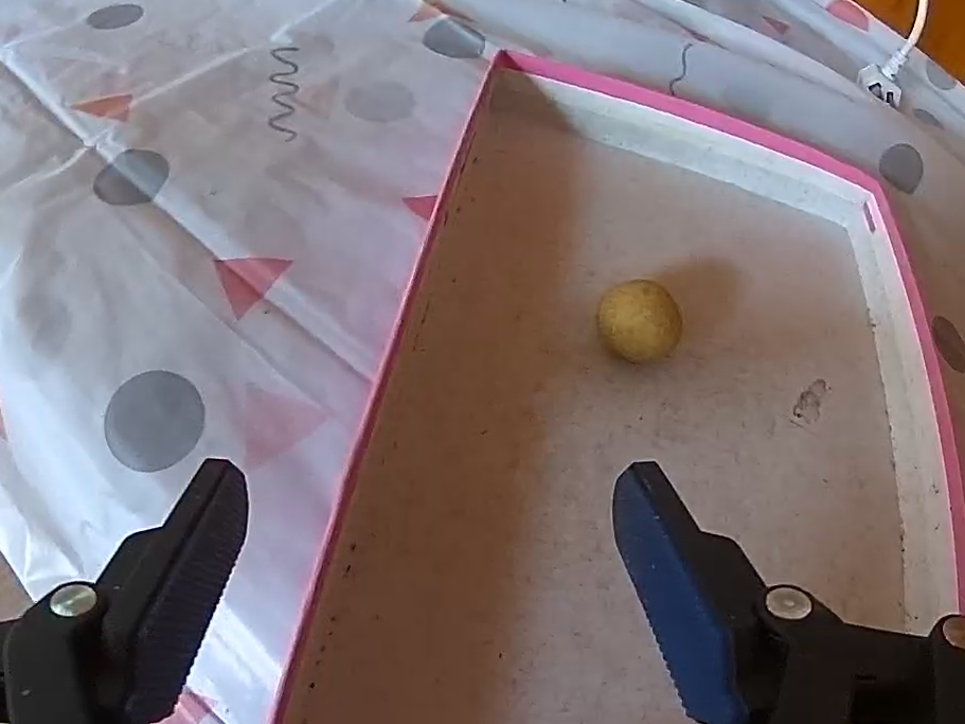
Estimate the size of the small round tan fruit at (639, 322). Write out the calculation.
True span ≈ 2.5 cm
Edges: (639, 279), (639, 362)
Span in pixels = 362 - 279 = 83 px
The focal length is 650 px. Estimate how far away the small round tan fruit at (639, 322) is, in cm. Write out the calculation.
Depth = focal length * true span / span in pixels = 650 * 2.5 / 83 = 19.6 cm
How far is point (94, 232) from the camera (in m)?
0.20
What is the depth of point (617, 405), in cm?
19.0
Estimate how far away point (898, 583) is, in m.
0.16
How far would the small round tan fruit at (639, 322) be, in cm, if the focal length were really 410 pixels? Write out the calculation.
Depth = focal length * true span / span in pixels = 410 * 2.5 / 83 = 12.3 cm
